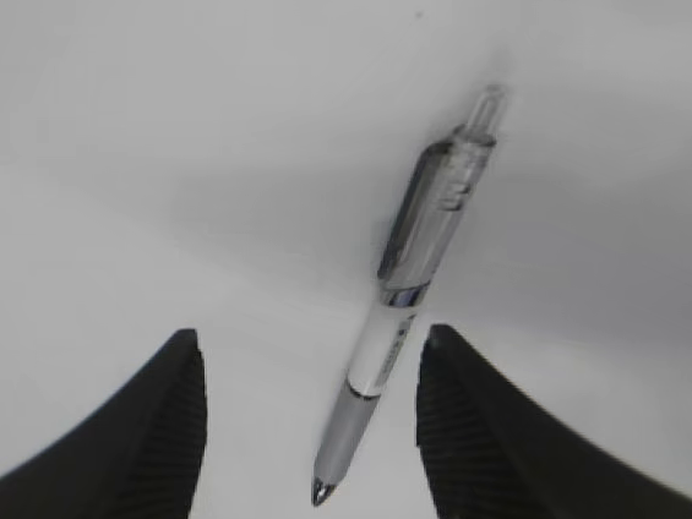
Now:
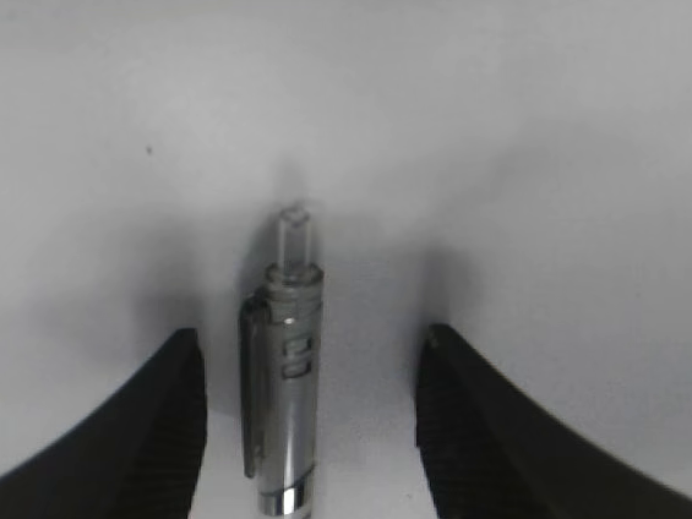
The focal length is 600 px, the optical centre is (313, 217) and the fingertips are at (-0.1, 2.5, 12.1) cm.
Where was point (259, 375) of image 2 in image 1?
[420, 200]
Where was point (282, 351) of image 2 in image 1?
[445, 188]
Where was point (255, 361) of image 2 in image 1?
[420, 189]
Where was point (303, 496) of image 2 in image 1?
[415, 299]
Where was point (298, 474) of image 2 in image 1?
[419, 282]
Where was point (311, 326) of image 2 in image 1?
[473, 177]
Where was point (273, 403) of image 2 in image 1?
[423, 225]
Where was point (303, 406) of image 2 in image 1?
[443, 233]
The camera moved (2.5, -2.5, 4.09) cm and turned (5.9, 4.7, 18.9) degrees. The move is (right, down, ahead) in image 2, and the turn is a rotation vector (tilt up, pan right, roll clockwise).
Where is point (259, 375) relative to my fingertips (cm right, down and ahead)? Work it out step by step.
Match in image 1: (420, 200)
Lens distortion: small
Without the rotation = (420, 200) rotated by (-5.9, -4.7, -18.9) degrees = (370, 235)
Disparity in y = 235 - 375 = -140 px
Pixels from centre = 235 - 217 = 18 px
Depth = (focal length · move down - pixels from centre · move ahead) / disparity = (600 · (-2.5) - 18 · 4.09) / (-140) = (-1500 - 73.62) / (-140) = -1573.62 / (-140) = 11.2 cm
Right of the camera = (x - centre x) · depth / focal length = (259 - 313) · 11.2 / 600 = -1.0 cm
Down from the camera = (y - centre y) · depth / focal length = (375 - 217) · 11.2 / 600 = 2.9 cm
Offset = (right, down, depth) - fingertips = (-1.0, 2.9, 11.2) - (-0.1, 2.5, 12.1) = (-0.9, 0.4, -0.9) cm
Between the fingers? yes
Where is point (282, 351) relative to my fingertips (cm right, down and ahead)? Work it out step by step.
Match in image 1: (445, 188)
Lens distortion: small
Without the rotation = (445, 188) rotated by (-5.9, -4.7, -18.9) degrees = (389, 216)
Disparity in y = 216 - 351 = -135 px
Pixels from centre = 216 - 217 = -1 px
Depth = (focal length · move down - pixels from centre · move ahead) / disparity = (600 · (-2.5) - (-1) · 4.09) / (-135) = (-1500 - (-4.09)) / (-135) = -1495.91 / (-135) = 11.1 cm
Right of the camera = (x - centre x) · depth / focal length = (282 - 313) · 11.1 / 600 = -0.6 cm
Down from the camera = (y - centre y) · depth / focal length = (351 - 217) · 11.1 / 600 = 2.5 cm
Offset = (right, down, depth) - fingertips = (-0.6, 2.5, 11.1) - (-0.1, 2.5, 12.1) = (-0.5, 0.0, -1.0) cm
Between the fingers? yes
